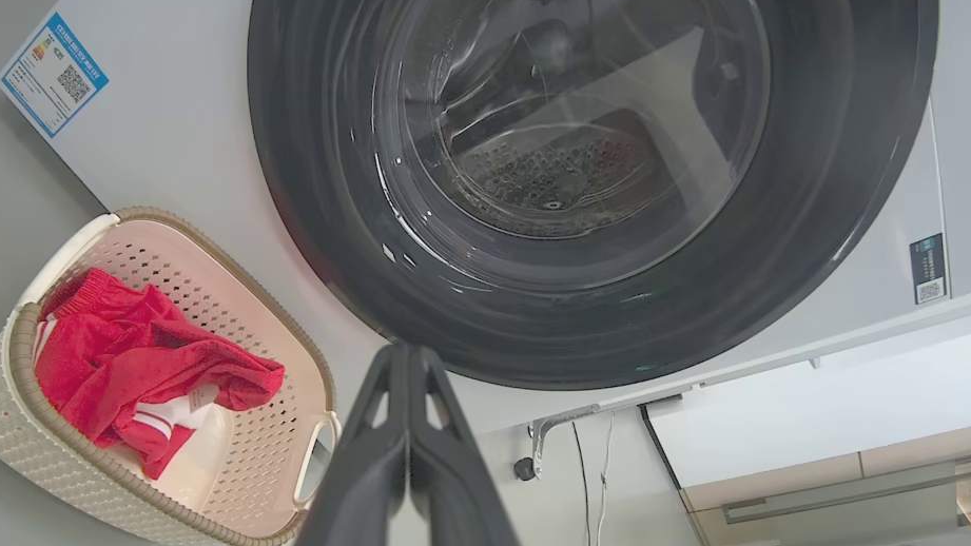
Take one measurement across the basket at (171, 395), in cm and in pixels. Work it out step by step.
Actual span ≈ 23.3 cm
Opposite edges: (93, 515), (249, 277)
Apparent span = √((249 - 93)² + (515 - 277)²) = 285 px
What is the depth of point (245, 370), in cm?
39.2
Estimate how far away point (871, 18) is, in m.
0.282
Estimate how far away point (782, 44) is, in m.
0.336
